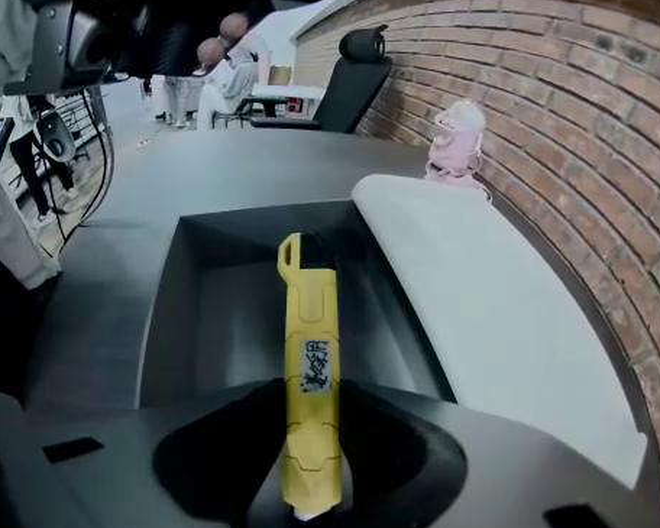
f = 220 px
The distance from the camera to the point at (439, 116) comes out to 41.8 centimetres.
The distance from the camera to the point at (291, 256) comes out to 11.9 centimetres.
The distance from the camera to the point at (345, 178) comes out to 33.9 centimetres.
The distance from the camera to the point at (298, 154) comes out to 38.3 centimetres.
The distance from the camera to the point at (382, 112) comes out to 92.5 centimetres.
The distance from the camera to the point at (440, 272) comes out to 10.8 centimetres.
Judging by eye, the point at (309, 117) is 127.2 centimetres from the camera.
